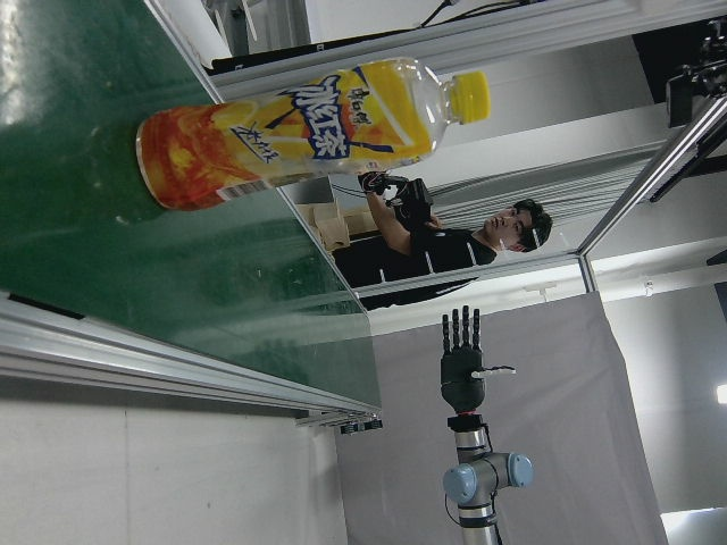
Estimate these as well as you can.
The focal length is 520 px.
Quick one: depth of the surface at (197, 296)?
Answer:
374 mm
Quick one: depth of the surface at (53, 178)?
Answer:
246 mm
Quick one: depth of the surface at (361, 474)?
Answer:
1657 mm
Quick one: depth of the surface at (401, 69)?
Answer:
319 mm
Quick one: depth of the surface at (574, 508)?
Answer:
1533 mm
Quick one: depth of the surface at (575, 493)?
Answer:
1543 mm
